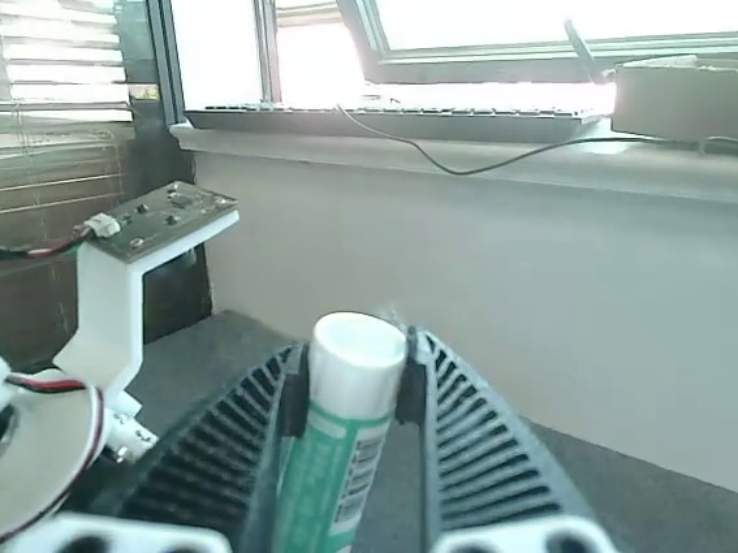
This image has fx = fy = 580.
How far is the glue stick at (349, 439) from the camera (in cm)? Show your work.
Physical size ≈ 1.8 cm
Endpoints: (304, 430), (382, 446)
Size in the image = sqrt((382 - 304)^2 + (446 - 430)^2) = 80 px
Distance from the camera = focal length * physical size / size in the image = 580 * 1.8 / 80 = 13.1 cm
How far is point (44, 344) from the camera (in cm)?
66.6
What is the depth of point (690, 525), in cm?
42.8
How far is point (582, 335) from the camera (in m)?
0.49
